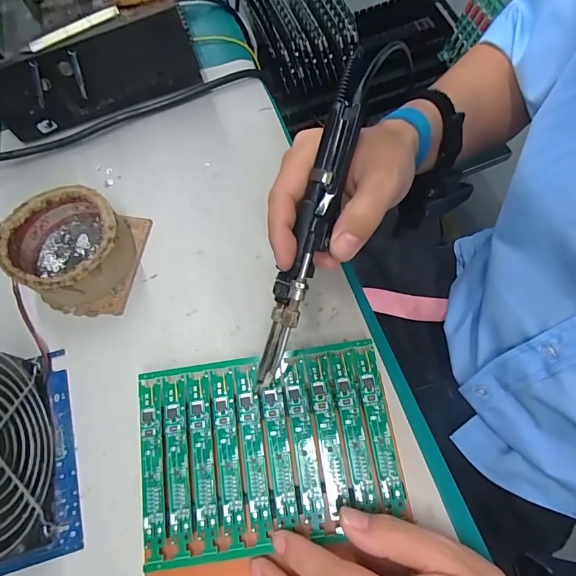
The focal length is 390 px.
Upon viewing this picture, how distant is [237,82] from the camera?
1.250 feet

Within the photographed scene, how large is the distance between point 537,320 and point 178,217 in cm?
32.2

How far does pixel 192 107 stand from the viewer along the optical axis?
37.7 cm

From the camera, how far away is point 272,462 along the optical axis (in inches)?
9.93

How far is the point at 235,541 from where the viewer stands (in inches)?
9.41

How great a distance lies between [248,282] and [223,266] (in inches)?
0.98

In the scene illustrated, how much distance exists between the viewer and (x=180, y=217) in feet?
1.109

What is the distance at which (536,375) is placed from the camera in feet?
1.108

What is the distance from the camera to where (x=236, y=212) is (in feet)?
1.101

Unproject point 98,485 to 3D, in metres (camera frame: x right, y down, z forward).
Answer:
(-0.129, 0.136, 0.265)

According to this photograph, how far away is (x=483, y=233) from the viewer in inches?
20.87

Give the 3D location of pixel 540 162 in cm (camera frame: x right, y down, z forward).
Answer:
(19.3, -9.6, 29.9)

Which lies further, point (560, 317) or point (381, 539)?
point (560, 317)

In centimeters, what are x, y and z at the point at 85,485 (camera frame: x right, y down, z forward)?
(-13.9, 13.5, 26.5)

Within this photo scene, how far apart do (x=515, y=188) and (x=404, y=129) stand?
0.120m

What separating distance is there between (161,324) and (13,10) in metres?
0.304

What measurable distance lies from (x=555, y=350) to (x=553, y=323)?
0.075 feet

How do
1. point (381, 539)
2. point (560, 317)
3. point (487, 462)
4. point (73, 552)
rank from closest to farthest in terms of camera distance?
point (381, 539)
point (73, 552)
point (560, 317)
point (487, 462)

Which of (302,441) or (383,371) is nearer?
(302,441)

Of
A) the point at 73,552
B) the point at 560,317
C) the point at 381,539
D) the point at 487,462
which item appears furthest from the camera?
the point at 487,462

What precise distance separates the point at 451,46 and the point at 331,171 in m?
0.627

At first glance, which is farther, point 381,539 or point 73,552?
point 73,552

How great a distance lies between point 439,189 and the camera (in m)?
0.336
